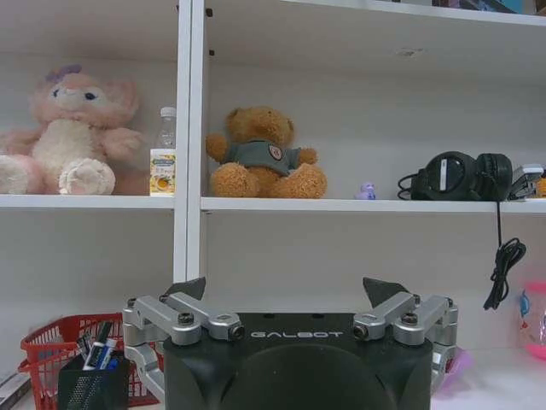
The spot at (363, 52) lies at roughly 70.0 cm from the camera.
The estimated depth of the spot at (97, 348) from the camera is 48.0 cm.
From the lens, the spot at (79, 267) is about 69.6 cm away.
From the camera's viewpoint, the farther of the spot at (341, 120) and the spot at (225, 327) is the spot at (341, 120).
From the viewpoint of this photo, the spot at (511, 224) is 84.2 cm away.
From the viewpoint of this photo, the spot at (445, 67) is 76.3 cm away.
